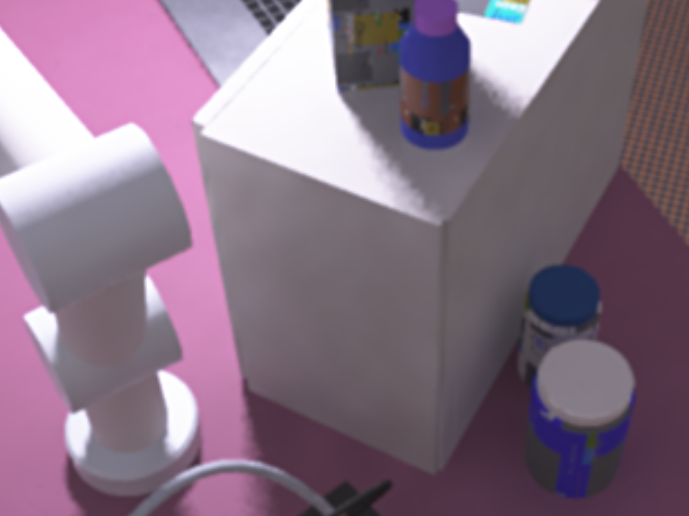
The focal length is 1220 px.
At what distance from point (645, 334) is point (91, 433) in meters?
0.53

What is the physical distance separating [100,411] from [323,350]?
19.1 centimetres

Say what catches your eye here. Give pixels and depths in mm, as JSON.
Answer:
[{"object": "bottle", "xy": [435, 75], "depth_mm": 826}]

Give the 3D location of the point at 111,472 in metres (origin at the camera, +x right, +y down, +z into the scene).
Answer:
(-0.200, 0.184, 1.068)

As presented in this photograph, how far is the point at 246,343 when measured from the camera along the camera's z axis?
109.5cm

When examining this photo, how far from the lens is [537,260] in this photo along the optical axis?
3.700ft

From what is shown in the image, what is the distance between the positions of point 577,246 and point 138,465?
494mm

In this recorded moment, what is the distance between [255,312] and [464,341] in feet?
0.60

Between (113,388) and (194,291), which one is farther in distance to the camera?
(194,291)

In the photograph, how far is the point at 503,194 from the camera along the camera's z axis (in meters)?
0.94

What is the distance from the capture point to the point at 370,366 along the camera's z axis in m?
1.01

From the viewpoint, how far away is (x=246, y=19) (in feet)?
4.90

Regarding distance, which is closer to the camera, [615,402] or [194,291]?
[615,402]

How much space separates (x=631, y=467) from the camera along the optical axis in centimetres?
108.2

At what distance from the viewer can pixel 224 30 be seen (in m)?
1.48

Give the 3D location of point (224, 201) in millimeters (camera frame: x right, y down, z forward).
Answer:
(-93, -43, 950)

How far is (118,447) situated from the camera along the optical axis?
107.3cm
